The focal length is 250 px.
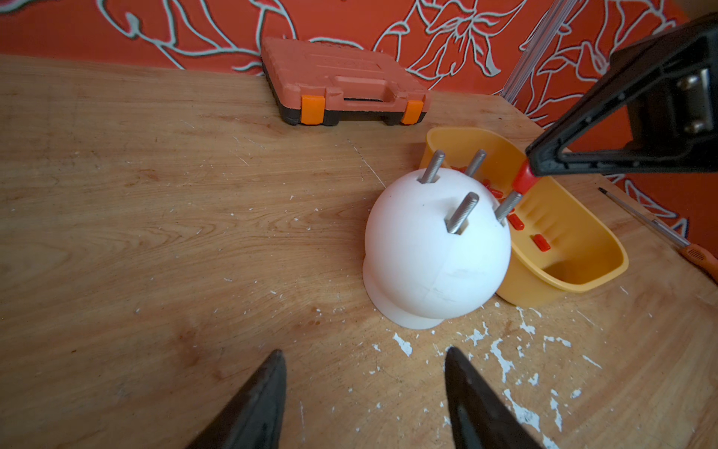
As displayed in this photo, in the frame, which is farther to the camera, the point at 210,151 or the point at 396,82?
the point at 396,82

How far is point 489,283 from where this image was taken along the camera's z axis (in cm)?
17.2

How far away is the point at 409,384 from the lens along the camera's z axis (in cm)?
20.1

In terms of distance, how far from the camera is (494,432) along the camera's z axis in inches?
2.40

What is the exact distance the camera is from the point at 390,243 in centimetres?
17.7

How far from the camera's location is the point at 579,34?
0.617 metres

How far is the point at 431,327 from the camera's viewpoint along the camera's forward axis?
23.1 cm

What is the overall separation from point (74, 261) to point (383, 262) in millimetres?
239

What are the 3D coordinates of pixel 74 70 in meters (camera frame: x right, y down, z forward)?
(-0.389, -0.197, 0.347)

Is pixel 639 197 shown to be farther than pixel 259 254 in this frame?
Yes

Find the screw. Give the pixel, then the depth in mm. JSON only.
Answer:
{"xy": [508, 206], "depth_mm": 167}

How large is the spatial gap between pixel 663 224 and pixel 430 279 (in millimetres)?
601

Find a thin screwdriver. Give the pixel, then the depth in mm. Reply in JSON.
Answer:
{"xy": [662, 229], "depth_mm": 445}

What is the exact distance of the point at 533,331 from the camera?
0.846 feet

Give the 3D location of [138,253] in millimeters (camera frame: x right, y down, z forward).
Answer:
(-184, 22, 215)

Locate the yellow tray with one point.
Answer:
(583,280)

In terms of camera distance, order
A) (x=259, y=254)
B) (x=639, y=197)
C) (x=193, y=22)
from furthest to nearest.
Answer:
(x=639, y=197) > (x=193, y=22) > (x=259, y=254)

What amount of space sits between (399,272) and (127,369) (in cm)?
18.7

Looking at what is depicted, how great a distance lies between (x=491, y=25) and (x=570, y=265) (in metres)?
0.590

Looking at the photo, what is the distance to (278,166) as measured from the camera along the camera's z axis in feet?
1.055

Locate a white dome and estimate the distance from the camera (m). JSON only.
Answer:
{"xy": [431, 253], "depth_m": 0.163}
